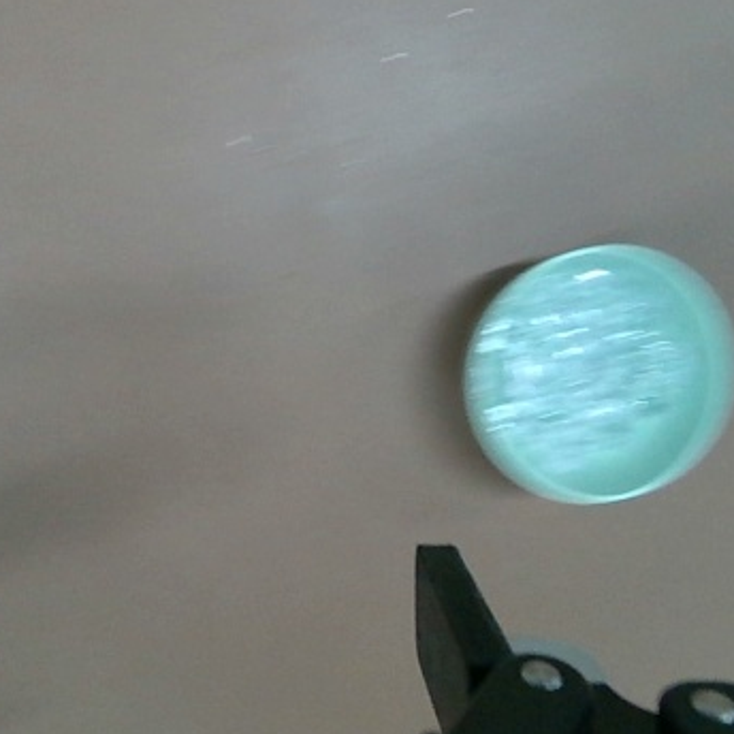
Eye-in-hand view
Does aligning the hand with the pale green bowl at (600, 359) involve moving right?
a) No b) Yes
b)
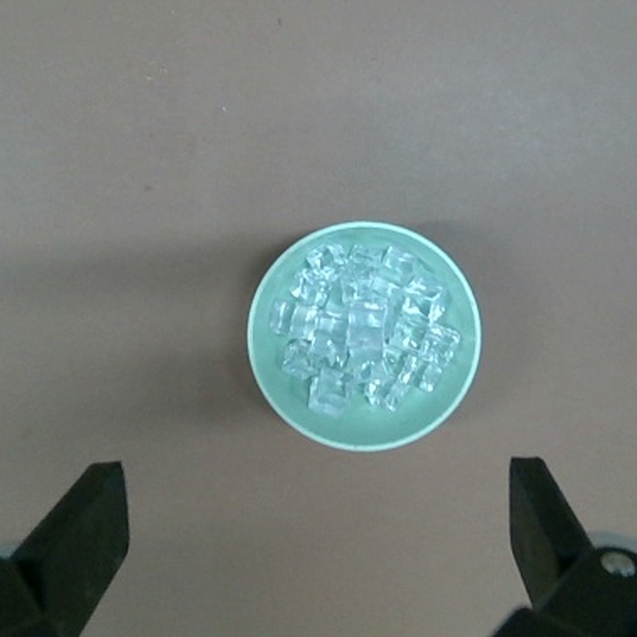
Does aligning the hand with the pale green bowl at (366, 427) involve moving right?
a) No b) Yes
b)
